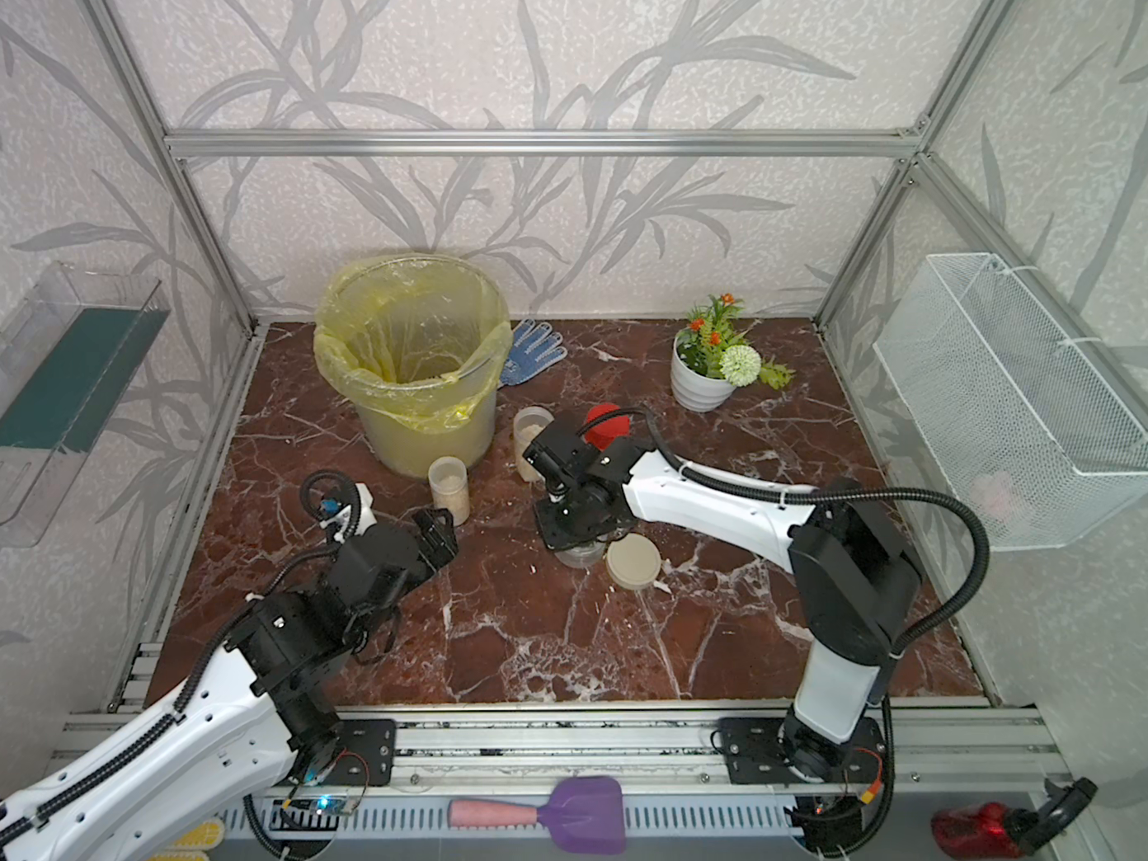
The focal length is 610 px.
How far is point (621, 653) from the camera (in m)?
0.833
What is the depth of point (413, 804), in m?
0.722
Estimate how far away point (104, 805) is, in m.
0.437
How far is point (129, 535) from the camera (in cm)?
91.1
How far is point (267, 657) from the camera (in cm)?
51.7
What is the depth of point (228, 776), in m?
0.577
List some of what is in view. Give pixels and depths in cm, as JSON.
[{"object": "open clear oatmeal jar small", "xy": [449, 472], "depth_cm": 88.3}, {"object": "blue dotted work glove", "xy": [536, 347], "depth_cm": 118.5}, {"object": "yellow dotted work glove", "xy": [209, 834], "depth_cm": 69.6}, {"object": "green circuit board", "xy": [311, 806], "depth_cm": 71.7}, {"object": "aluminium base rail", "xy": [331, 750], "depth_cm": 66.9}, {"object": "purple scoop pink handle", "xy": [577, 810], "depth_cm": 70.5}]
